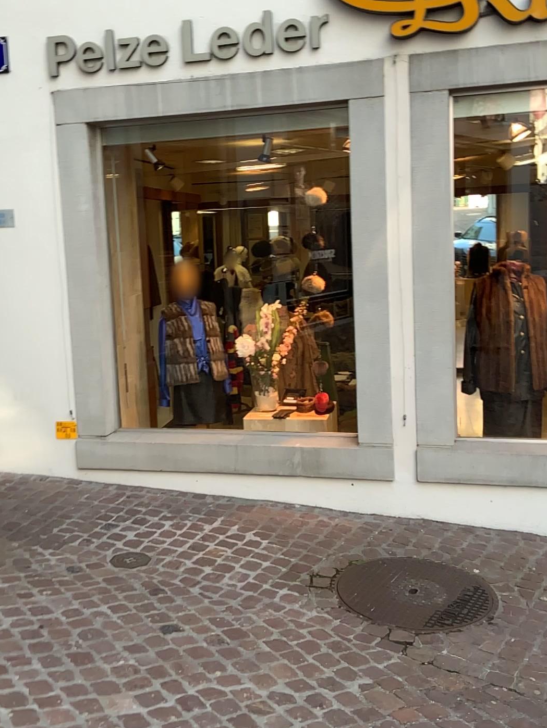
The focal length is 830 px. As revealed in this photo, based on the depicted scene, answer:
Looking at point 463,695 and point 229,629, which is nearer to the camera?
point 463,695

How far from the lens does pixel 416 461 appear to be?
4648 millimetres

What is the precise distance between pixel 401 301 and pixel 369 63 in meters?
1.28

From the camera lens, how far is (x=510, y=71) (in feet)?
13.9

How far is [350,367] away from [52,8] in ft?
9.08

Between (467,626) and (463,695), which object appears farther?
(467,626)

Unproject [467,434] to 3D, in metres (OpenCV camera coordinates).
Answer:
(1.11, 0.40, 4.86)

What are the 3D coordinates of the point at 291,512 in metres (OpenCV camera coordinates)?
(0.10, 0.84, 4.76)

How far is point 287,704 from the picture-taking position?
283 cm

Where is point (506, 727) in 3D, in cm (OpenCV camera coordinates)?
(76, 118, 280)

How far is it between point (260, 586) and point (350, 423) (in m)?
1.45

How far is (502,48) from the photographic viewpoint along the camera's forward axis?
4.20 m

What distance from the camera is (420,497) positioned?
4.67m

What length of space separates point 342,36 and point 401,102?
48 cm

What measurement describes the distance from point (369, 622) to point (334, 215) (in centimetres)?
241

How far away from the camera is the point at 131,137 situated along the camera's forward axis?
193 inches

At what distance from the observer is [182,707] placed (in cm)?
274

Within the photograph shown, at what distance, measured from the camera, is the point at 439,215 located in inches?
176

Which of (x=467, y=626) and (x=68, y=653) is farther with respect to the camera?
(x=467, y=626)

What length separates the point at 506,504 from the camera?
4.55m

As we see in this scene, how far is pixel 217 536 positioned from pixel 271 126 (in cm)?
230
